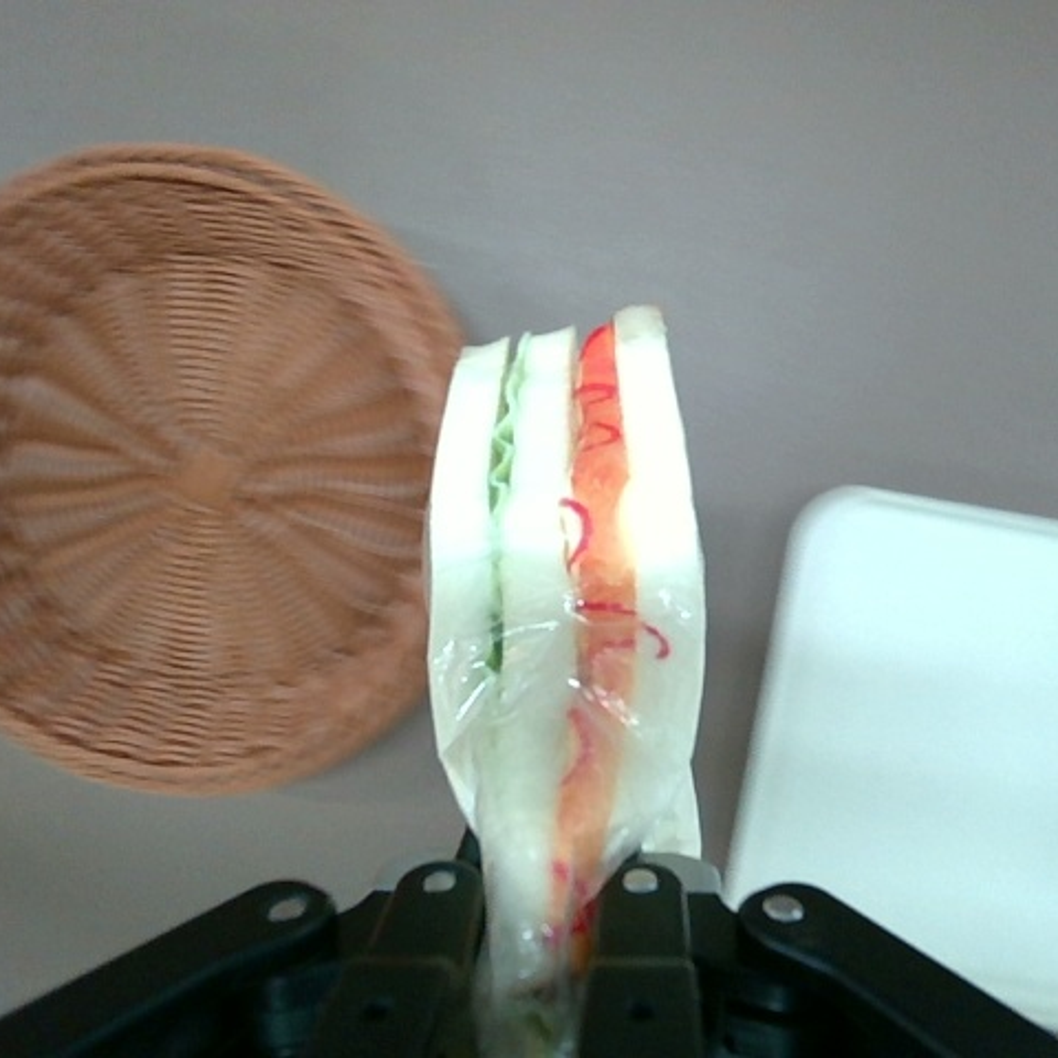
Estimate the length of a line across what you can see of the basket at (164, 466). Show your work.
Actual span ≈ 28.8 cm
Opposite edges: (189, 148), (189, 792)
Span in pixels = 792 - 148 = 644 px
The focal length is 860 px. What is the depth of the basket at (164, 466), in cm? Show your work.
Distance from the camera = focal length × actual span / span in pixels = 860 × 28.8 / 644 = 38.5 cm
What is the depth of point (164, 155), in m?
0.368
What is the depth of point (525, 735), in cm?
13.2
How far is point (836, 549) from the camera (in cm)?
43.8
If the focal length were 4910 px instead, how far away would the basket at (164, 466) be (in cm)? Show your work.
Distance from the camera = focal length × actual span / span in pixels = 4910 × 28.8 / 644 = 219.6 cm
